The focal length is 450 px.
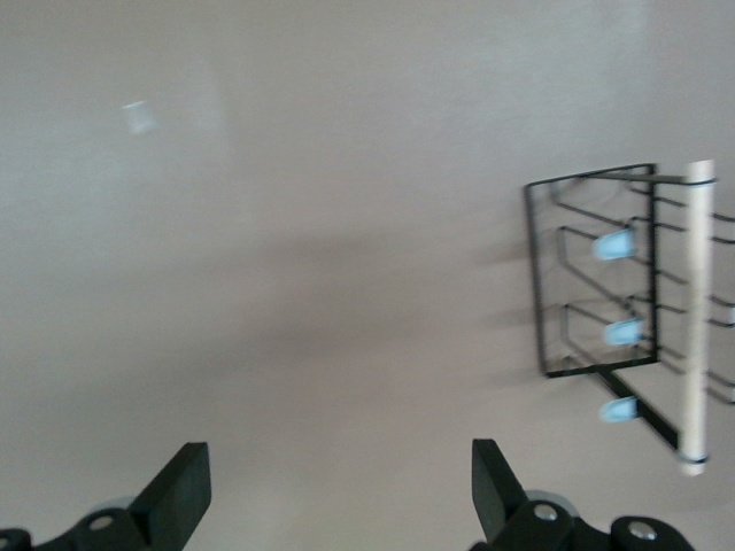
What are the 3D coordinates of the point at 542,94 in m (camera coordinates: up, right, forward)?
(0.188, 0.174, 0.448)

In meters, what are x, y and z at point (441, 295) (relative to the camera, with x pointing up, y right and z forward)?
(-0.017, 0.080, 0.507)

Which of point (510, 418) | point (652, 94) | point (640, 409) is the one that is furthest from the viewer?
point (510, 418)

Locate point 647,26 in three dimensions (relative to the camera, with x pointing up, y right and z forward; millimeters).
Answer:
(246, 268, 428)

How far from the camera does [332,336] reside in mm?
526

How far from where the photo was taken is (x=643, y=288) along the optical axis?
0.496 metres

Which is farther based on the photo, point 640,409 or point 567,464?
point 567,464

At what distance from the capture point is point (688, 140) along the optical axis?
0.454m

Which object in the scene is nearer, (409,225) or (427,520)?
(409,225)

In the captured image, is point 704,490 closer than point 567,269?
No

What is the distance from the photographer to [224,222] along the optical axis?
49.4cm

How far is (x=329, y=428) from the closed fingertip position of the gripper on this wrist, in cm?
41.6

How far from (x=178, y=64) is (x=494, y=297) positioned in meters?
0.418

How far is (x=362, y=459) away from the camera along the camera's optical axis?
1.865 ft

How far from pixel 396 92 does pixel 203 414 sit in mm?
446

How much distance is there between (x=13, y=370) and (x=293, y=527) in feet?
1.353

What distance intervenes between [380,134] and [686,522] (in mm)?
625

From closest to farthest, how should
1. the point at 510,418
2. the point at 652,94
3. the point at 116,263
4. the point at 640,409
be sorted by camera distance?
the point at 640,409 → the point at 652,94 → the point at 116,263 → the point at 510,418

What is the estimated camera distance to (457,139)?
0.462 meters

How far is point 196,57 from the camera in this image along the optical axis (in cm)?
45.0

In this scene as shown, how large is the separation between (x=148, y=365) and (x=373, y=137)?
385mm

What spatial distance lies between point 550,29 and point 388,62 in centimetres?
16.1

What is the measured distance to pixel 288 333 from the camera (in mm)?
527

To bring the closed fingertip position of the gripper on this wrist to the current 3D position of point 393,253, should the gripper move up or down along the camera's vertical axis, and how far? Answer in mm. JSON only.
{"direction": "up", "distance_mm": 93}

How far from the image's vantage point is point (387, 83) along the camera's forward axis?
0.450 metres

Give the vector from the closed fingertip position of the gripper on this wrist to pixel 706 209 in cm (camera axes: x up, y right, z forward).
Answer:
(10.9, 23.2, 12.7)

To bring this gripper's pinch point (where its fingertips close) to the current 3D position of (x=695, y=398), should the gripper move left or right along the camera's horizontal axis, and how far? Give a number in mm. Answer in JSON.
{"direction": "right", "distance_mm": 247}
